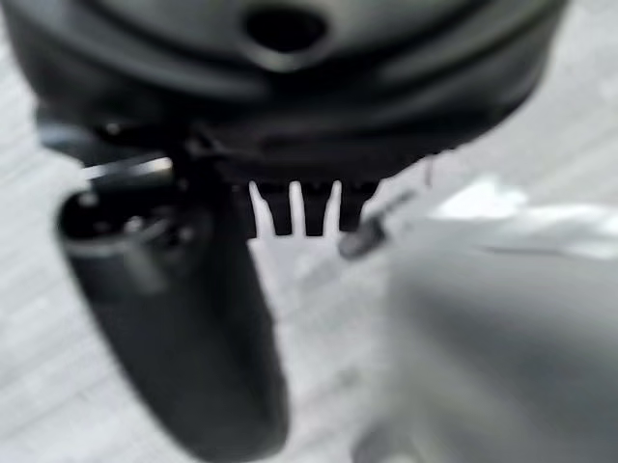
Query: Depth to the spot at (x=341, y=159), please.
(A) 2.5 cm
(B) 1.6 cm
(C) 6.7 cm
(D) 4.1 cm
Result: C
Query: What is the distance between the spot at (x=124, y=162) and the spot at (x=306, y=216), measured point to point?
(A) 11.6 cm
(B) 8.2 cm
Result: A
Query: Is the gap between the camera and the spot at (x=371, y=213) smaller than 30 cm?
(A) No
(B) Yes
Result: A
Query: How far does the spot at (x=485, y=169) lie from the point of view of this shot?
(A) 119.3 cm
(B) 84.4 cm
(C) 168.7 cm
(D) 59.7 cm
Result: D
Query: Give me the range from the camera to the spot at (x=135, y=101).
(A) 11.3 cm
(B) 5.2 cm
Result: B
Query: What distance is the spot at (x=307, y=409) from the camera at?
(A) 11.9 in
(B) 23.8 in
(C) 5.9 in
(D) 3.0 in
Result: B
